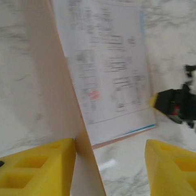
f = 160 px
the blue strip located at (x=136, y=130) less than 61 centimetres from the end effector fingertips yes
